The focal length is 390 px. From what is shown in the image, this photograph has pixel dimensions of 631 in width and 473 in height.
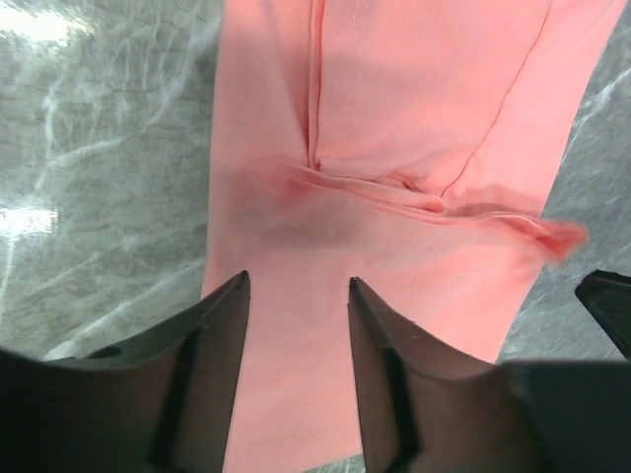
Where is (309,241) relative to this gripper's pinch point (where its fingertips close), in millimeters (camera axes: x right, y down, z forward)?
(3, -16, 56)

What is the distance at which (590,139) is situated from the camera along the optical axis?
0.950 feet

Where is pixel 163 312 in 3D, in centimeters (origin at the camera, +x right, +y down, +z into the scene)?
(-7.7, 3.8, 19.7)

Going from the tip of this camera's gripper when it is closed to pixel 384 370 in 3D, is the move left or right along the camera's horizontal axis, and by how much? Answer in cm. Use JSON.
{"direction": "right", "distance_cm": 2.0}

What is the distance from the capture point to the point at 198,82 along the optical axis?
0.539 feet

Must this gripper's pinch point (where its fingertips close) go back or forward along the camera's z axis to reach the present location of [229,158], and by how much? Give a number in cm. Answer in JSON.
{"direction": "forward", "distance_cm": 2.8}

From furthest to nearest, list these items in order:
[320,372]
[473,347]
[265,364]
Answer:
[473,347]
[320,372]
[265,364]

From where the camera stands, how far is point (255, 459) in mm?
240

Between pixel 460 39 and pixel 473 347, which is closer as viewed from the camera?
pixel 460 39

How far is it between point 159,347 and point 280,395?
16.9 centimetres

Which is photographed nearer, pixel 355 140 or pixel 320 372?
pixel 355 140

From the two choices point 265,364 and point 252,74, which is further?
point 265,364

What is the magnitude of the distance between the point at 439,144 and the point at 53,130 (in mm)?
190

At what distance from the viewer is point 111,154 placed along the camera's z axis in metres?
0.161

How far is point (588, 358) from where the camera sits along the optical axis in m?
0.437

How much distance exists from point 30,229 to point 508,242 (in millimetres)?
275

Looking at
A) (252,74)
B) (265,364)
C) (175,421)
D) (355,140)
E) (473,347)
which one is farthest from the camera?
(473,347)

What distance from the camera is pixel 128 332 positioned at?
0.193 meters

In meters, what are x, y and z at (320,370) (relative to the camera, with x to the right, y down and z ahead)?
(0.004, 0.081, 0.237)

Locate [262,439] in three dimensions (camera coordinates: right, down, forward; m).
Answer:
(-0.032, 0.123, 0.236)

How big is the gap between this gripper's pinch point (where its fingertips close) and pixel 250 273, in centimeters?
5.6

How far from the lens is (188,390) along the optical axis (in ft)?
0.262

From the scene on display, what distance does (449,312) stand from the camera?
0.277 meters

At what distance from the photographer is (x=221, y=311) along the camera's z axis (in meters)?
0.104

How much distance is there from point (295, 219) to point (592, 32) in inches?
8.90

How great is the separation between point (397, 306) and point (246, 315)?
0.441ft

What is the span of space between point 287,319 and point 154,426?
15.4 cm
